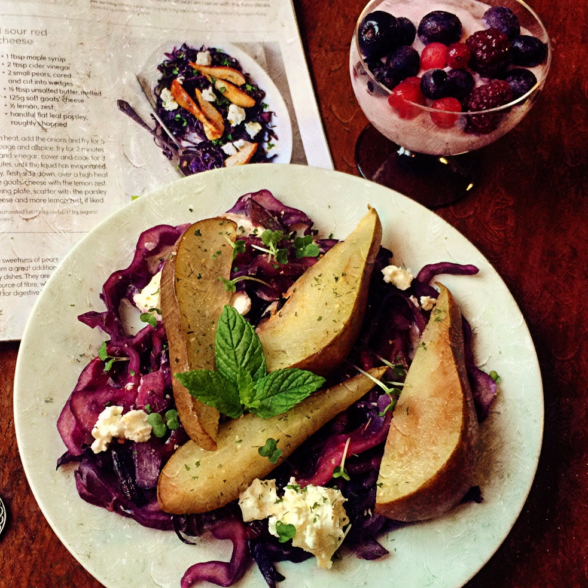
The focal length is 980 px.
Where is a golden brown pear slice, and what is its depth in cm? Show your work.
Position in the image: (432, 426)
Endpoints: (415, 519), (449, 293)
Apparent size = sqrt((449 - 415)^2 + (519 - 293)^2) = 229 px
Actual size ≈ 9.6 cm
Distance = focal length * actual size / apparent size = 980 * 9.6 / 229 = 41.1 cm
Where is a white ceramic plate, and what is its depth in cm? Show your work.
Position in the image: (305, 584)
Endpoints: (18, 372), (527, 484)
Apparent size = sqrt((527 - 18)^2 + (484 - 372)^2) = 521 px
Actual size ≈ 22.7 cm
Distance = focal length * actual size / apparent size = 980 * 22.7 / 521 = 42.7 cm
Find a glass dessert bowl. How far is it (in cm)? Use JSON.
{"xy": [441, 79], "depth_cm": 43.3}
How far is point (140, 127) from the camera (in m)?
0.52
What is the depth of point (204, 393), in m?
0.40
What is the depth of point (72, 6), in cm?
53.5
